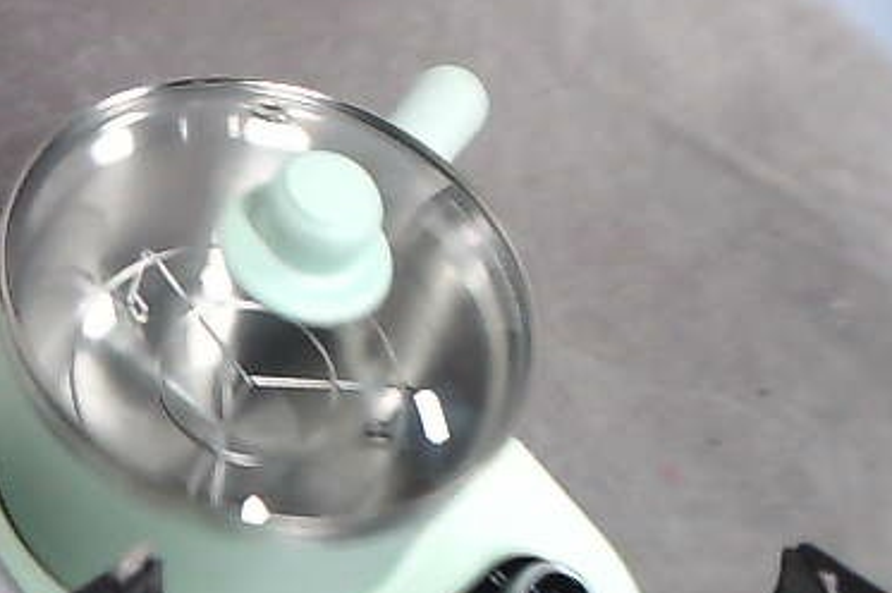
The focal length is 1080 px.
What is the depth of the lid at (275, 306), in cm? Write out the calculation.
Actual span ≈ 15.5 cm
Edges: (6, 217), (521, 388)
Span in the image = sqrt((521 - 6)^2 + (388 - 217)^2) = 543 px
Distance = focal length * actual span / span in the image = 1080 * 15.5 / 543 = 30.8 cm
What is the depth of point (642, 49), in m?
0.716
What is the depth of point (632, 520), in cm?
50.1
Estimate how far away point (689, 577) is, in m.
0.495
